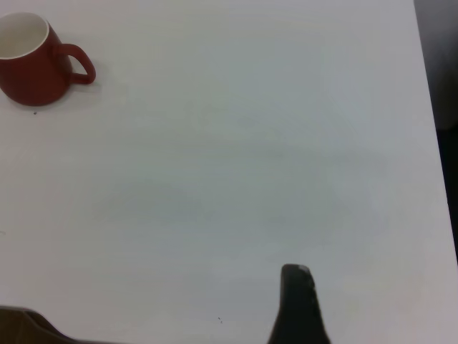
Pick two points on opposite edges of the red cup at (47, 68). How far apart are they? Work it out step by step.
Real size ≈ 10.7 cm
Edges: (47, 21), (47, 104)
Size in pixels = 104 - 21 = 83 px
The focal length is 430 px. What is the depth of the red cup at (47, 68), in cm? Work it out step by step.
Distance from the camera = focal length * real size / size in pixels = 430 * 10.7 / 83 = 55.4 cm
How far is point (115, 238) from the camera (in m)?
0.49
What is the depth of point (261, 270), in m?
0.47
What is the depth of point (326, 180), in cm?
52.9
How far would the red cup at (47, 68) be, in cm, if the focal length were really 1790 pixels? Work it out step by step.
Distance from the camera = focal length * real size / size in pixels = 1790 * 10.7 / 83 = 230.8 cm
